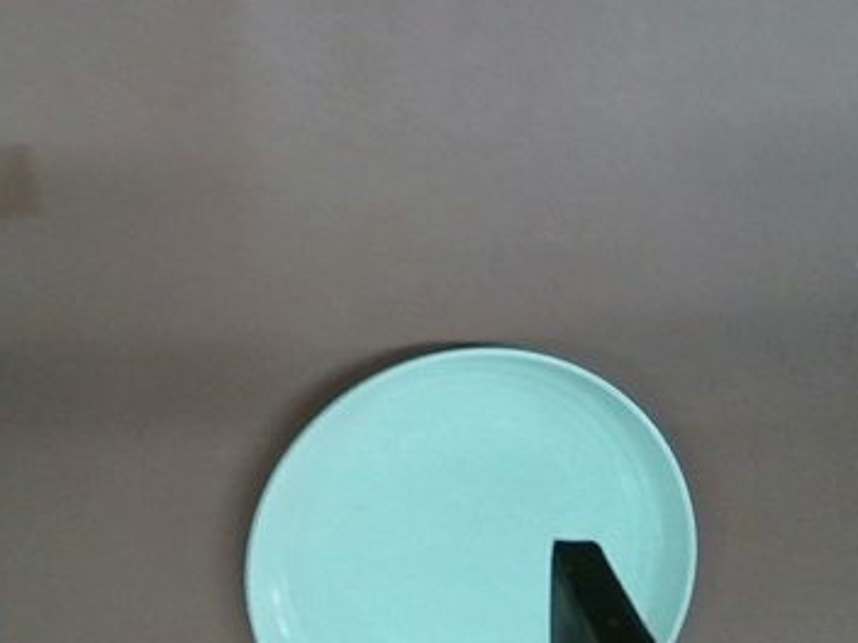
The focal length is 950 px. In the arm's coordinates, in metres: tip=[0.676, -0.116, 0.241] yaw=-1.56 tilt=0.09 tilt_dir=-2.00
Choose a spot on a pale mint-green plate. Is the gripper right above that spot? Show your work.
Pale mint-green plate: pixel (413, 515)
Spot straight below the gripper: (264, 281)
Offset right in the image ≈ 0.063 m
Offset up in the image ≈ -0.108 m
Image right, in the arm's axes = (cos(yaw), sin(yaw)) = (cos(-1.56), sin(-1.56)) = (0.011, -1.000)
Image up, in the arm's axes = (-sin(yaw), cos(yaw)) = (1.000, 0.011)
Move = offset right × image right + offset up × image up = 0.063 × (0.011, -1.000) + (-0.108) × (1.000, 0.011) = (-0.107, -0.064) m
Target = tip + move = (0.676, -0.116) + (-0.107, -0.064) = (0.569, -0.180) m
Length of the move = √((-0.107)² + (-0.064)²) = 0.125 m
Lined up (within 0.02 m)? 0.125 ≥ 0.02, so no
